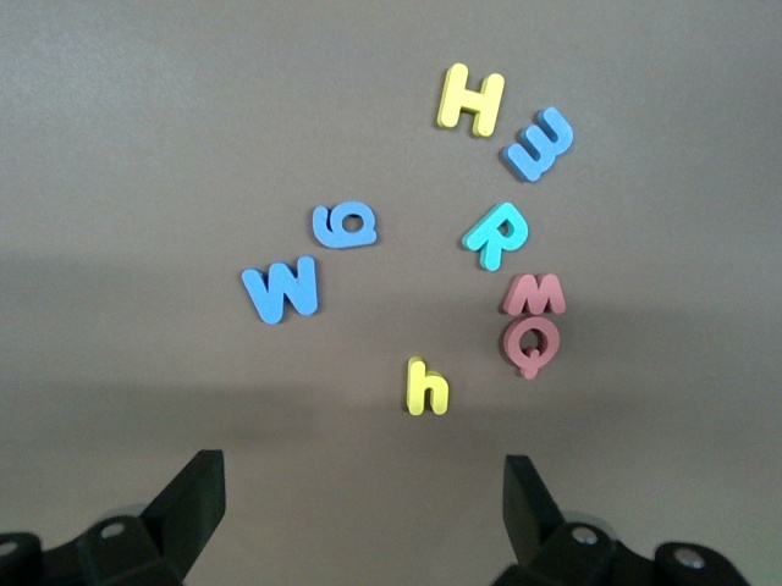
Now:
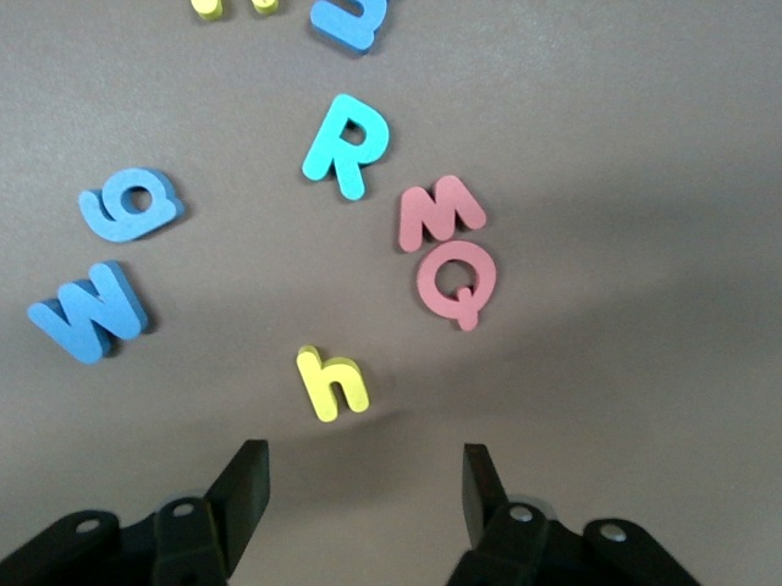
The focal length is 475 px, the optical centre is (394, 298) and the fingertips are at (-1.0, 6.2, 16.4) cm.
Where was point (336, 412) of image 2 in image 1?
[422, 409]
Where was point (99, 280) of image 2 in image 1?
[303, 267]
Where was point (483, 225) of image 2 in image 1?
[561, 312]
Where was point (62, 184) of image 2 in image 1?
[306, 196]
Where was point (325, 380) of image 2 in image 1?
[424, 385]
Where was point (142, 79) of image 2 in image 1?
[387, 147]
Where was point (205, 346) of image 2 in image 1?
[348, 335]
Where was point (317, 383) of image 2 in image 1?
[417, 386]
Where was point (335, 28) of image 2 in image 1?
[519, 162]
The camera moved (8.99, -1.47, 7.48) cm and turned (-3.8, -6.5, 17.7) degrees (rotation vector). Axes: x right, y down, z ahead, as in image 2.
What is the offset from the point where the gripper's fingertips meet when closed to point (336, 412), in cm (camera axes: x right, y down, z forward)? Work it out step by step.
Match in image 1: (422, 409)
Lens distortion: small
Corrected for the turn = (422, 409) rotated by (3.8, 6.5, -17.7) degrees = (503, 356)
Shift in x = 503 − 336 = 167 px
Pixels from centre = 503 − 394 = 109 px
Depth = (focal length × move right − pixels from centre × move ahead) ÷ shift = (475 × 8.99 − 109 × 7.48) ÷ 167 = (4270.25 − 815.32) ÷ 167 = 3454.93 ÷ 167 = 20.7 cm
Right of the camera = (x − centre x) × depth ÷ focal length = (336 − 394) × 20.7 ÷ 475 = -2.5 cm
Down from the camera = (y − centre y) × depth ÷ focal length = (412 − 298) × 20.7 ÷ 475 = 5.0 cm
From the fingertips = (right, down, depth) − fingertips = (-2.5, 5.0, 20.7) − (-1.0, 6.2, 16.4) = (-1.5, -1.2, 4.3) cm
Between the fingers? no
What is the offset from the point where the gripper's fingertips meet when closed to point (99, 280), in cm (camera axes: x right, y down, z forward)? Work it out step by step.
Match in image 1: (303, 267)
Lens distortion: small
Corrected for the turn = (303, 267) rotated by (3.8, 6.5, -17.7) degrees = (347, 257)
Shift in x = 347 − 99 = 248 px
Pixels from centre = 347 − 394 = -47 px
Depth = (focal length × move right − pixels from centre × move ahead) ÷ shift = (475 × 8.99 − (-47) × 7.48) ÷ 248 = (4270.25 − (-351.56)) ÷ 248 = 4621.81 ÷ 248 = 18.6 cm
Right of the camera = (x − centre x) × depth ÷ focal length = (99 − 394) × 18.6 ÷ 475 = -11.6 cm
Down from the camera = (y − centre y) × depth ÷ focal length = (280 − 298) × 18.6 ÷ 475 = -0.7 cm
From the fingertips = (right, down, depth) − fingertips = (-11.6, -0.7, 18.6) − (-1.0, 6.2, 16.4) = (-10.6, -6.9, 2.2) cm
Between the fingers? no
